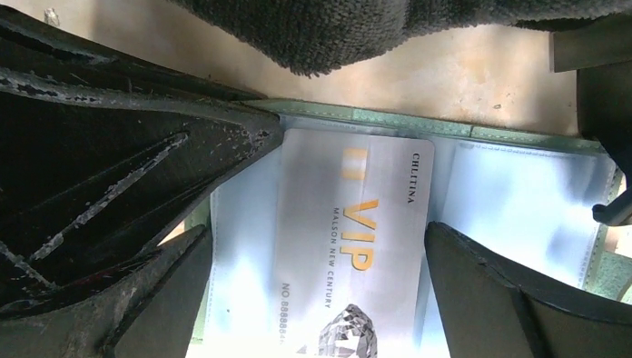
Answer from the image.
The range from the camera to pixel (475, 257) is 104 mm.
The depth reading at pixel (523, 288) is 82 mm.
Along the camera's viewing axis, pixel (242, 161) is 135 mm out.
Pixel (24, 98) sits 79 mm from the camera.
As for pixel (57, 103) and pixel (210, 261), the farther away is pixel (210, 261).
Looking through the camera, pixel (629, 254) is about 150 mm away.
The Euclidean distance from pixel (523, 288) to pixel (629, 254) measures 105 mm.
